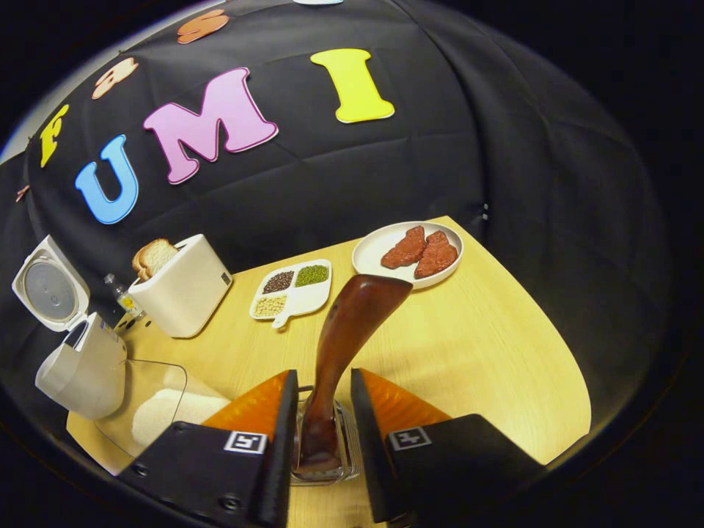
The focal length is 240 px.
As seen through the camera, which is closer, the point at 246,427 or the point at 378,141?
the point at 246,427

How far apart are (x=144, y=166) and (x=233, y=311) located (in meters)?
0.575

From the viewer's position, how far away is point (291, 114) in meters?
0.454

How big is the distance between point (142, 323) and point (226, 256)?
38.6 cm

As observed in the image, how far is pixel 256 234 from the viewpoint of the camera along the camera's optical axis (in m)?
0.614

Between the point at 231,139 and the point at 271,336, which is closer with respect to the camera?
the point at 271,336

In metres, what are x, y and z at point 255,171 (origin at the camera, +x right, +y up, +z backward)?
(-0.239, 0.275, -0.520)

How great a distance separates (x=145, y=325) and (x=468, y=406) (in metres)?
0.784

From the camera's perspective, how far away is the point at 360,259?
43.1 cm

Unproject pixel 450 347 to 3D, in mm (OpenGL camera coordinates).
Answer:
(117, -106, -237)

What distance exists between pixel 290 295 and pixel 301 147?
41.3cm

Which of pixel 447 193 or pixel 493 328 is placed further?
pixel 447 193

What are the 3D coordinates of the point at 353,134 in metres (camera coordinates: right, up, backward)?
(0.017, 0.373, -0.511)

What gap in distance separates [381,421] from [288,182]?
0.597 metres

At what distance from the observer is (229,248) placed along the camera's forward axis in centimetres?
62.0

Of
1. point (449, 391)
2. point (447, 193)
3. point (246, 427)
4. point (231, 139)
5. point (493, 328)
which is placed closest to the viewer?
point (246, 427)

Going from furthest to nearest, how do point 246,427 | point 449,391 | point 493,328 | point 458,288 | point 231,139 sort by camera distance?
1. point 231,139
2. point 458,288
3. point 493,328
4. point 449,391
5. point 246,427

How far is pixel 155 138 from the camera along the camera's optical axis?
1.264 ft

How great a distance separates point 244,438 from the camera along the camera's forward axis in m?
0.055

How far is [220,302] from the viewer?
18.49 inches

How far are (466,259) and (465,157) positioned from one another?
452 millimetres

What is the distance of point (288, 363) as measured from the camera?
28.1 cm

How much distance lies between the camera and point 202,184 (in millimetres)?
506
